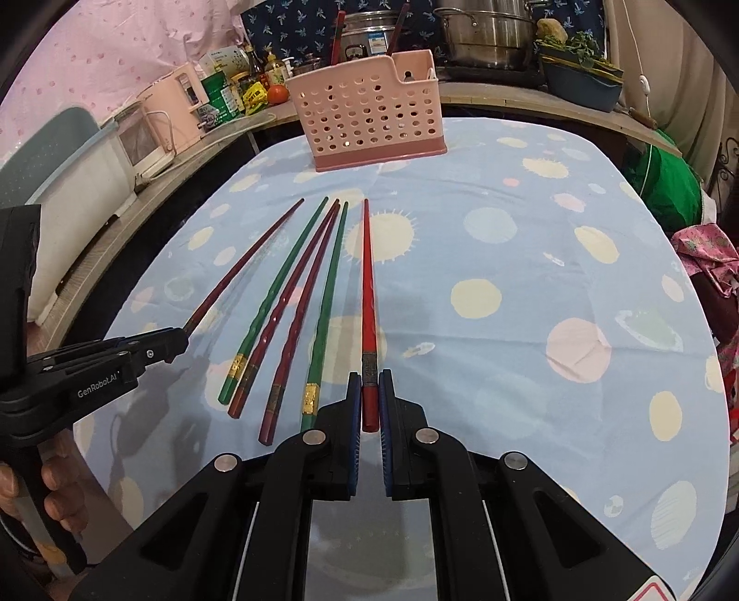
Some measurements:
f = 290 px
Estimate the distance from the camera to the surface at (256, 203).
34.8 cm
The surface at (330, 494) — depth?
6.1 cm
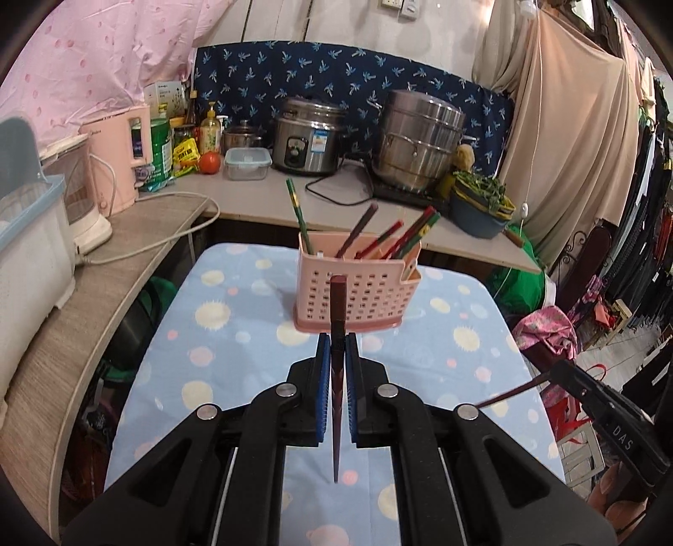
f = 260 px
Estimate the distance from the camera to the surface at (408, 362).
37.7 cm
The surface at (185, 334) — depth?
34.3 cm
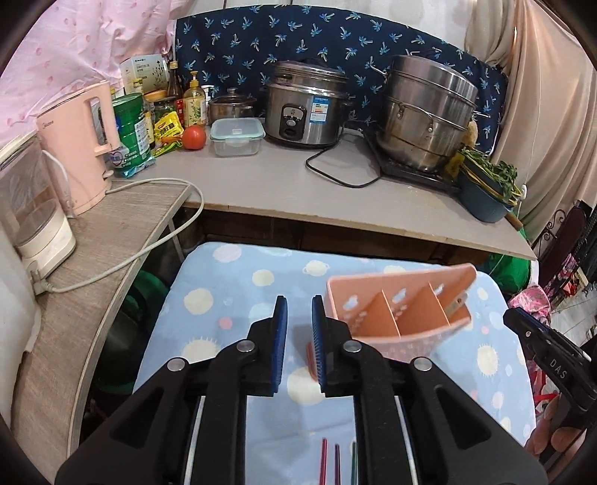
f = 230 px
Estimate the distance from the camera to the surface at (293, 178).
52.0 cm
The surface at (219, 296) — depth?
32.3 cm
